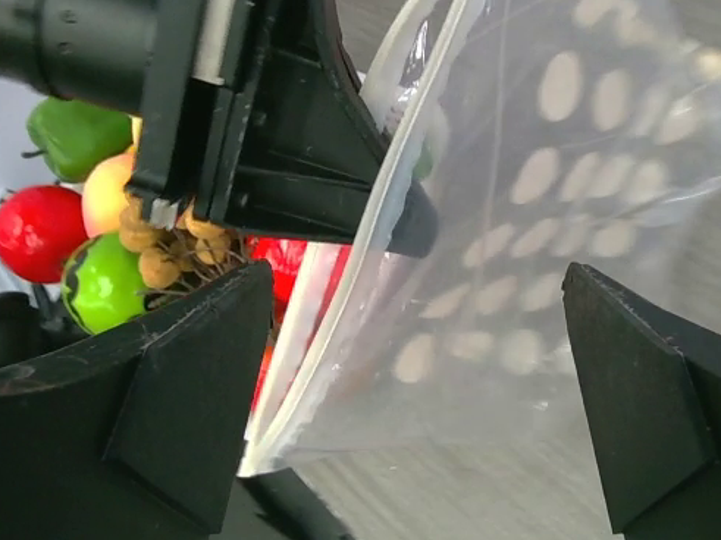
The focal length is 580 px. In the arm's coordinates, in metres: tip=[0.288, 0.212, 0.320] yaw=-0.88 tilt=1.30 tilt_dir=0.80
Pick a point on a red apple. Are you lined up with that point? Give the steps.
Red apple: pixel (37, 228)
Spot straight below the gripper: (575, 387)
Gap right in the image ≈ -0.378 m
Gap up in the image ≈ 0.114 m
Image right, in the arm's axes = (cos(yaw), sin(yaw)) = (cos(-0.88), sin(-0.88)) = (0.637, -0.771)
Image up, in the arm's axes = (-sin(yaw), cos(yaw)) = (0.771, 0.637)
Move = gap right × image right + gap up × image up = -0.378 × (0.637, -0.771) + 0.114 × (0.771, 0.637) = (-0.153, 0.364) m
New position = tip + move = (0.288, 0.212) + (-0.153, 0.364) = (0.135, 0.576) m
Distance to move = √((-0.153)² + 0.364²) = 0.395 m
Lined up (within 0.02 m)? 0.395 ≥ 0.02, so no
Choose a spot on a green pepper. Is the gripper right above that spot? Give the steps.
Green pepper: pixel (77, 135)
Spot straight below the gripper: (575, 387)
Gap right in the image ≈ -0.361 m
Gap up in the image ≈ 0.192 m
Image right, in the arm's axes = (cos(yaw), sin(yaw)) = (cos(-0.88), sin(-0.88)) = (0.637, -0.771)
Image up, in the arm's axes = (-sin(yaw), cos(yaw)) = (0.771, 0.637)
Move = gap right × image right + gap up × image up = -0.361 × (0.637, -0.771) + 0.192 × (0.771, 0.637) = (-0.082, 0.401) m
New position = tip + move = (0.288, 0.212) + (-0.082, 0.401) = (0.206, 0.613) m
Distance to move = √((-0.082)² + 0.401²) = 0.409 m
Lined up (within 0.02 m)? 0.409 ≥ 0.02, so no
